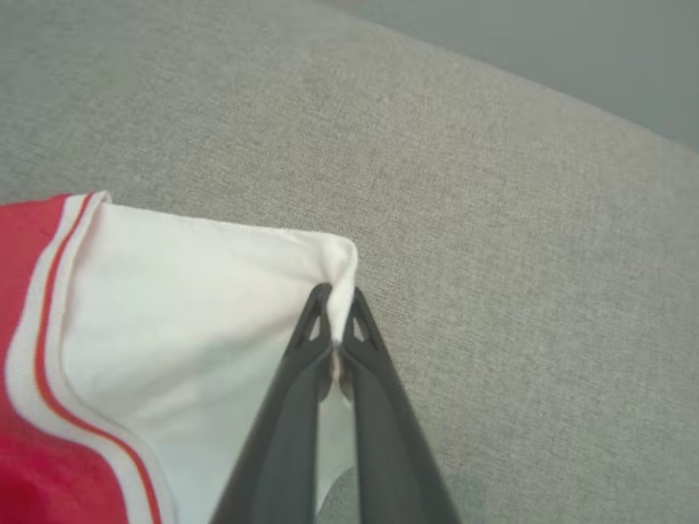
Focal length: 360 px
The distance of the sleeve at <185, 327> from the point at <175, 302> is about 11 millimeters.
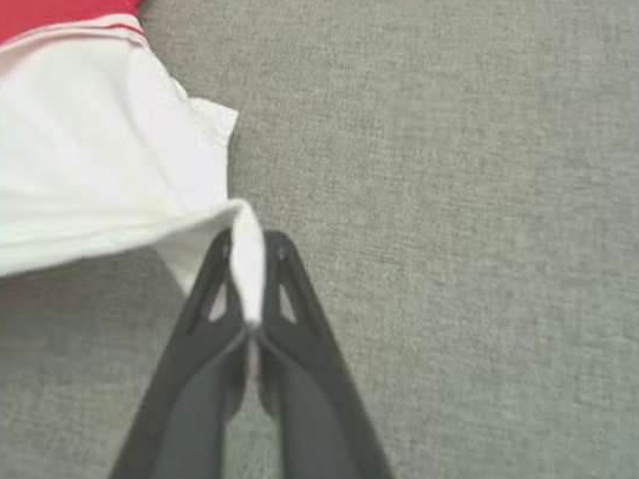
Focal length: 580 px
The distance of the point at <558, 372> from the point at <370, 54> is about 124 millimeters.
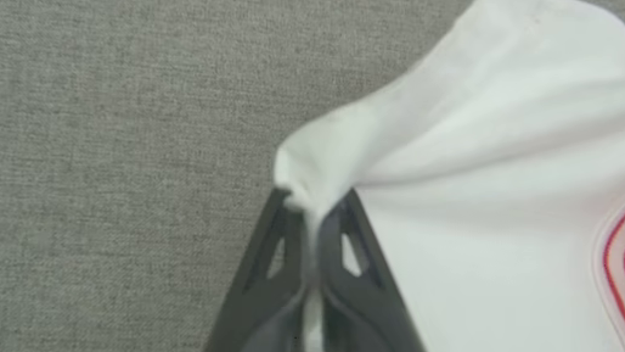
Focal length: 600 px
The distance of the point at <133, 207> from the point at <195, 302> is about 34 millimeters.
